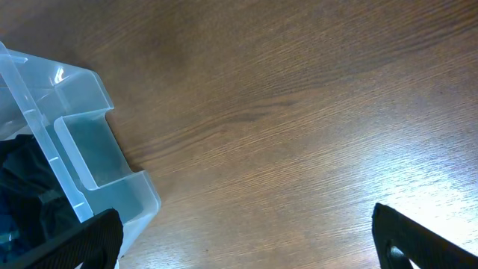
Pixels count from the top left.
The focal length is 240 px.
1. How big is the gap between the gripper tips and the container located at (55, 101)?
The gap is 0.403 m.
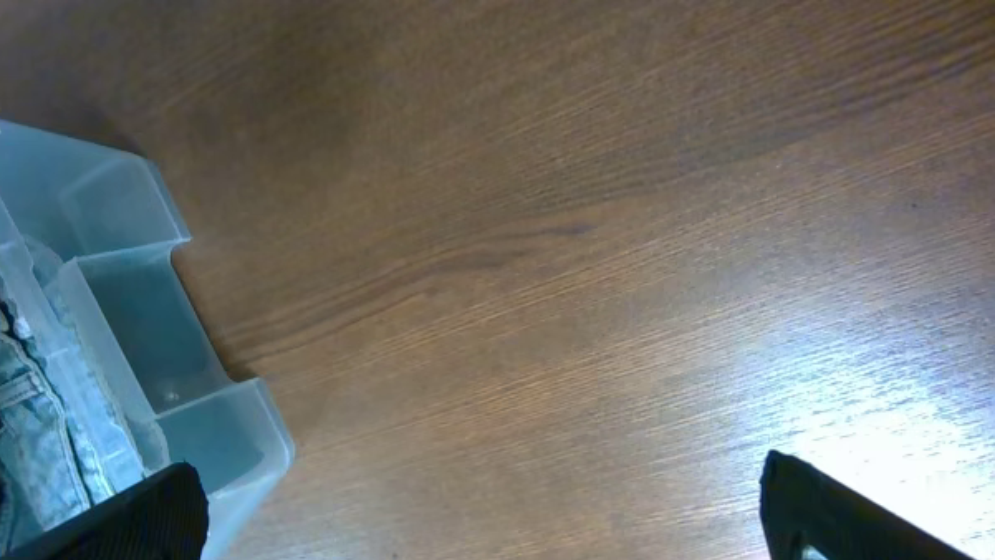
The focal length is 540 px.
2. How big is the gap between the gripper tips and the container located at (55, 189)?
The gap is 0.388 m.
